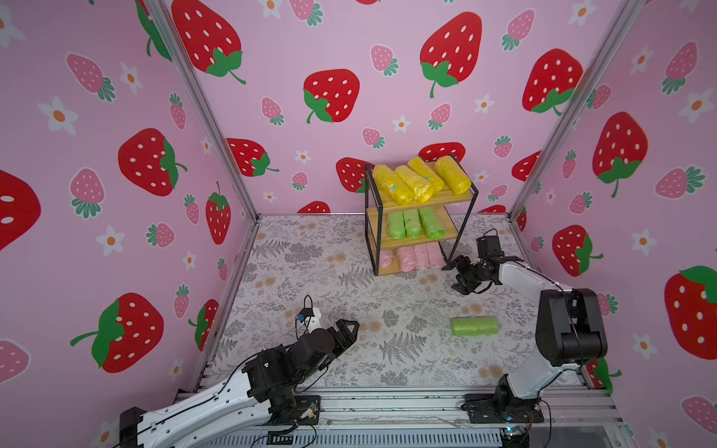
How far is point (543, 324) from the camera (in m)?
0.50
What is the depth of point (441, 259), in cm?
104.3
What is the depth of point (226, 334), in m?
0.89
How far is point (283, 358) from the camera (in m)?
0.58
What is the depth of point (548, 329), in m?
0.49
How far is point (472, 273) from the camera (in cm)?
82.2
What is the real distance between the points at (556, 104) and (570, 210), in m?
0.35
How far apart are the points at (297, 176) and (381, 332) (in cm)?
69.8
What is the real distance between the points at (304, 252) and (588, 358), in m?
0.92
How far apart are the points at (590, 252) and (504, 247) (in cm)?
31.4
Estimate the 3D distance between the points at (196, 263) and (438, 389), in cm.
83.4
